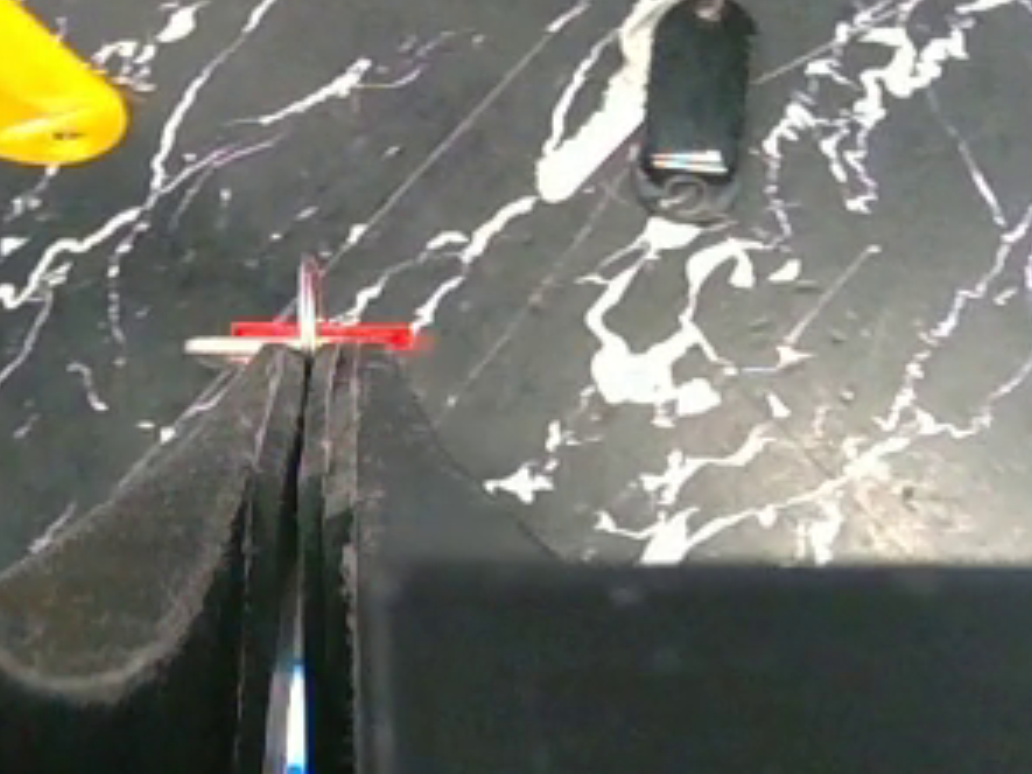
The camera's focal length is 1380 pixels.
Question: if the fingers only open to 4 centimetres, is the dark-headed key too wide for them? (Y/N)
Answer: N.

Question: Picture the camera frozen in place: which way must the dark-headed key move to reach the horizontal centre of the image?
Answer: Left.

